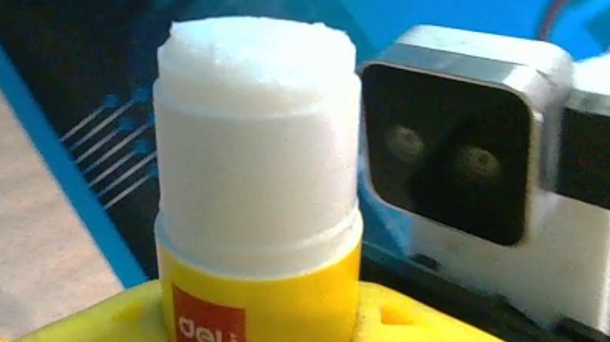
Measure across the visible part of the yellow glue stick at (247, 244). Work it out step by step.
Physical size: about 2.3 cm
Edge pixels: (158, 245), (359, 243)
Size in pixels = sqrt((359 - 158)^2 + (245 - 243)^2) = 201 px
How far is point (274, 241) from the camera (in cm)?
6.2
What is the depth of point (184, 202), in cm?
6.4
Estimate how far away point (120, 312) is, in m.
0.08
